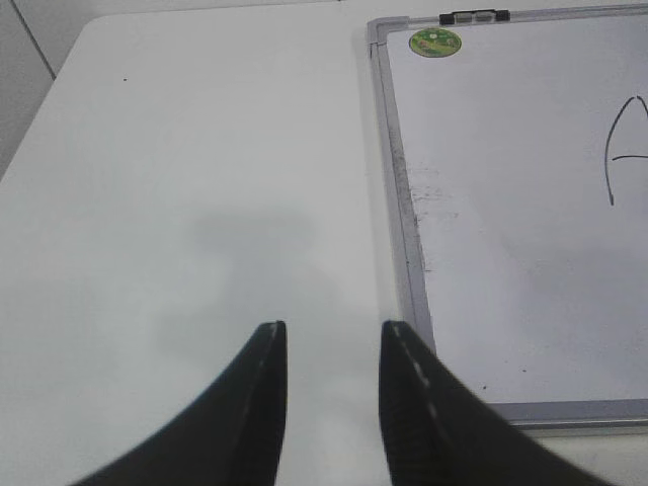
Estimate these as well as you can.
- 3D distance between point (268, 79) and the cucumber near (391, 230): not visible
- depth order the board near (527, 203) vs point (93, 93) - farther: point (93, 93)
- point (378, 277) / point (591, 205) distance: 0.181 m
